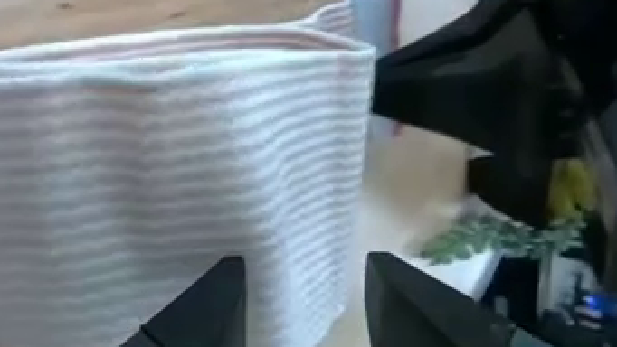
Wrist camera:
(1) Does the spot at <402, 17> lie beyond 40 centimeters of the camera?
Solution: No.
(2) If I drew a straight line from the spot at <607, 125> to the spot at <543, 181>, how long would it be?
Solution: Around 23.1 centimeters.
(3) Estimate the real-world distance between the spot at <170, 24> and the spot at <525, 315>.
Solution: Around 65.4 centimeters.
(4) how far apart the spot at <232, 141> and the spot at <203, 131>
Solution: Around 0.7 centimeters.
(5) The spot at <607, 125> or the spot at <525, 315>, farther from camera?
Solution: The spot at <525, 315>.
